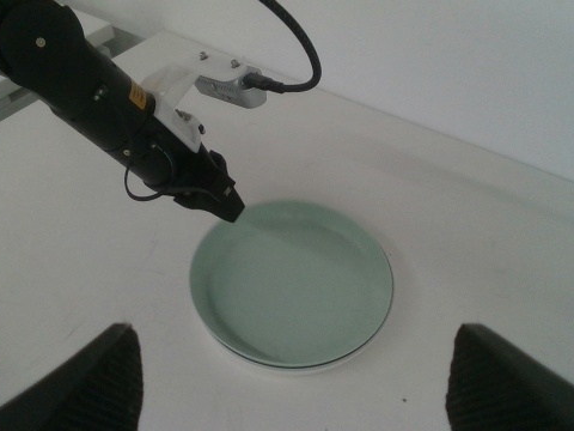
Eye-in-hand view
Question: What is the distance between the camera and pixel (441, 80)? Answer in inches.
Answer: 25.5 inches

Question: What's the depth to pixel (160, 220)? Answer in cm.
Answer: 58.9 centimetres

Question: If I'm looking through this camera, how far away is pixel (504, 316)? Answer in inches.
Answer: 19.4 inches

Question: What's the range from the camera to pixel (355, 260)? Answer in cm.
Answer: 53.1 centimetres

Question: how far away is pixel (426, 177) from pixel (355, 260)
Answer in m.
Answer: 0.145 metres

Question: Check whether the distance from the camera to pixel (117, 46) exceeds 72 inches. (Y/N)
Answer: N

